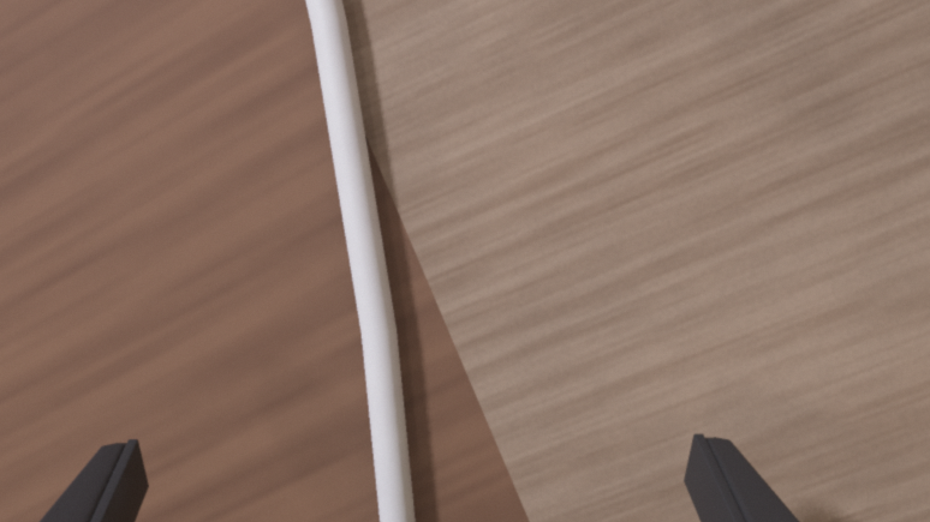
Along where the gripper points, the separation between its tips and the point at [85, 41] is 6.9 centimeters.
Along where the gripper points, the separation between its tips and the point at [631, 400] is 2.2 centimeters.
Along where the gripper points, the separation between its tips and the point at [49, 71] is 6.7 centimeters.
The left-right offset of the point at [631, 400] with respect to the end effector is 4.0 centimeters to the right.
Relative to the gripper, the point at [85, 41] is on the left.
To center on the point at [49, 71], the arm must translate left.
